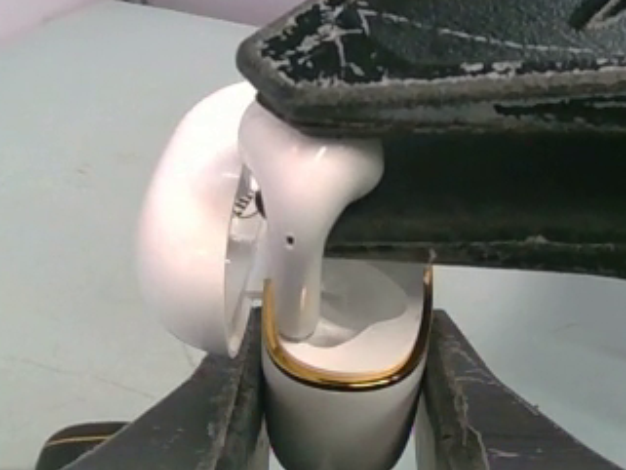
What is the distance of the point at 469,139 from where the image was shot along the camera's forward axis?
0.10 metres

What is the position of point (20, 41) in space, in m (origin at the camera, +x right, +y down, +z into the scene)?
(-0.286, -0.190, 0.840)

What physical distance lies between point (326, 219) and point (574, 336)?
1.262ft

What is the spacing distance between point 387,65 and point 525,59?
14 mm

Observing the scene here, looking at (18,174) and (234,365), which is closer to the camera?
(234,365)

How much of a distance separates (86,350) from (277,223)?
39.8 centimetres

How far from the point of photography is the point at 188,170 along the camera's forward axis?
10.8 centimetres

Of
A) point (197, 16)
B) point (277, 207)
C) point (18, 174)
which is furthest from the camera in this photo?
point (197, 16)

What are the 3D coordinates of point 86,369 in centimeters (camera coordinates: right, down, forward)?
(-12.0, 7.2, 45.8)

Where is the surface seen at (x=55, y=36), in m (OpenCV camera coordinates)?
(-0.254, -0.198, 0.847)

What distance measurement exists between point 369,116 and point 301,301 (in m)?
0.03

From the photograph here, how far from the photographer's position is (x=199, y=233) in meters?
0.10

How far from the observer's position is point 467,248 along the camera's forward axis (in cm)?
9.9

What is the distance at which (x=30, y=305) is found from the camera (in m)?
0.51

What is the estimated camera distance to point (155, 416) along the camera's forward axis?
9.7 centimetres

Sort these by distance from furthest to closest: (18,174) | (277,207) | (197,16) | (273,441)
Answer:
1. (197,16)
2. (18,174)
3. (273,441)
4. (277,207)

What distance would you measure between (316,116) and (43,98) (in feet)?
2.27

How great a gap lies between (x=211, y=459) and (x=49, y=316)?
1.430 feet

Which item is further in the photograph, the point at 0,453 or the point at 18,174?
the point at 18,174

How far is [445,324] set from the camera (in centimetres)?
13.1

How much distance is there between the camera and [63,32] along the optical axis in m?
0.86

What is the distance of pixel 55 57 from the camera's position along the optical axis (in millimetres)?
805
